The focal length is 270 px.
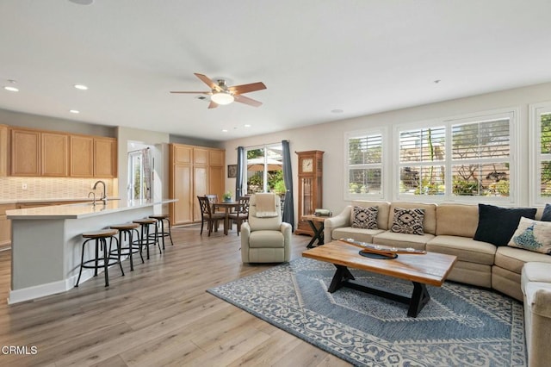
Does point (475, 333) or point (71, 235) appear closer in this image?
point (475, 333)

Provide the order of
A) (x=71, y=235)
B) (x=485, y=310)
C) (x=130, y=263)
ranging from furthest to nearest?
(x=130, y=263), (x=71, y=235), (x=485, y=310)

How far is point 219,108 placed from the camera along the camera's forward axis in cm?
518

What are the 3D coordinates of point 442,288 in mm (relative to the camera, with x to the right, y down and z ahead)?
(1981, 1237, 3182)

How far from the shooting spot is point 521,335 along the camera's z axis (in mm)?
2166

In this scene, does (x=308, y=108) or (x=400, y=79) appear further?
(x=308, y=108)

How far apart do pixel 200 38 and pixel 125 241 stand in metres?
3.72

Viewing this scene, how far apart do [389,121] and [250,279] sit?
158 inches

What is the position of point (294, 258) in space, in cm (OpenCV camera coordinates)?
(30, 123, 439)

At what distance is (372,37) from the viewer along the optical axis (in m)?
2.65

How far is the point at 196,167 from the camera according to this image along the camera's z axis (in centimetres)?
817

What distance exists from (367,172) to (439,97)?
6.14 feet

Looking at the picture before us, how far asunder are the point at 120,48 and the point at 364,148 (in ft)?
15.1

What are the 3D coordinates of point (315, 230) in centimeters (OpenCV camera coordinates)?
(77, 90, 518)

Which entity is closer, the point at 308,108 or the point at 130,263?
the point at 130,263

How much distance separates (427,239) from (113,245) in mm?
4818

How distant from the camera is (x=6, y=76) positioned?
355 cm

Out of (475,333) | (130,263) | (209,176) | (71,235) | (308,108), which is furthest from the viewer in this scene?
(209,176)

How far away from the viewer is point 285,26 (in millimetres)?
2475

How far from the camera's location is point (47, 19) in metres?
2.34

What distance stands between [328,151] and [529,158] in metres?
3.42

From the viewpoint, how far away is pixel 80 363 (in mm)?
1850

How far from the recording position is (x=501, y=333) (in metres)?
2.20
